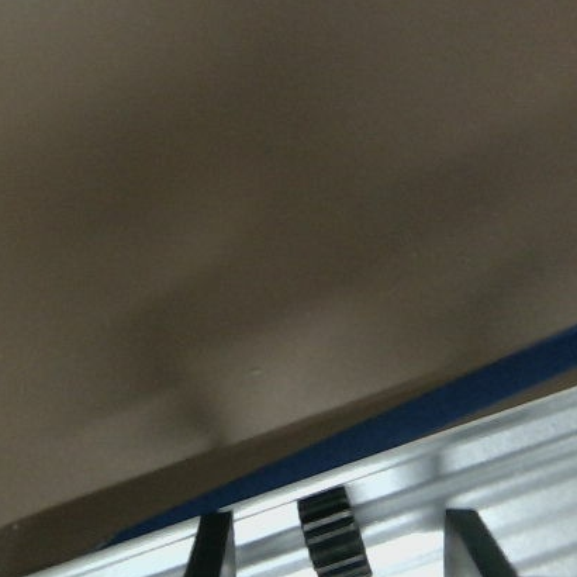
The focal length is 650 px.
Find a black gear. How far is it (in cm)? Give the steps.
Pixel: (334, 556)
Edges: (307, 547), (359, 529)
Span in the image = sqrt((359 - 307)^2 + (547 - 529)^2) = 55 px
Real span: about 1.3 cm
Depth = focal length * real span / span in the image = 650 * 1.3 / 55 = 15.4 cm
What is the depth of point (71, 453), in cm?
16.6
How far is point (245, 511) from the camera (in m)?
0.156
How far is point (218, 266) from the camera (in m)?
0.161
